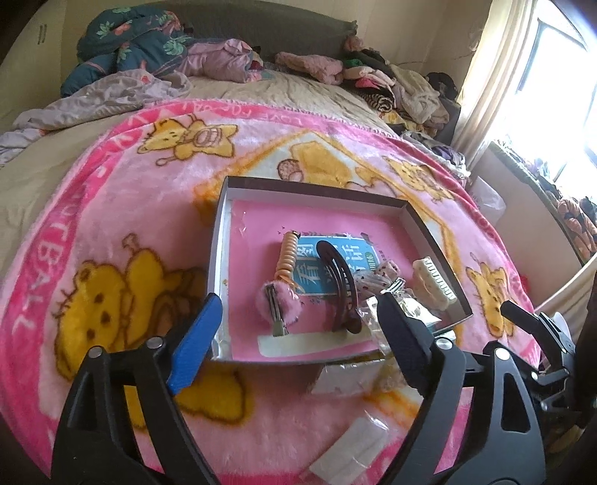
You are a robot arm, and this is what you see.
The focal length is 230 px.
What's the range from the camera to the pink cartoon-print fleece blanket at pixel (112, 209), in cm? A rough figure will do. Spell it out.
Answer:
Twenty-three centimetres
Give me the depth of the dark brown curved hair clip at pixel (338, 278). Give it in cm. A rough figure will do. Spell it out.
Answer:
Twenty-four centimetres
What's nearer the camera in this picture, pixel (423, 95) or the pink floor at pixel (255, 242)?
Answer:
The pink floor at pixel (255, 242)
For this image, determine the depth of the fluffy pink hair clip at pixel (278, 300). Give it in cm. A rough figure will do. Spell it out.
Answer:
Nineteen centimetres
Find the depth of pixel (121, 343). Give it in cm. A rough figure will do. Spell it out.
Answer:
Fourteen centimetres
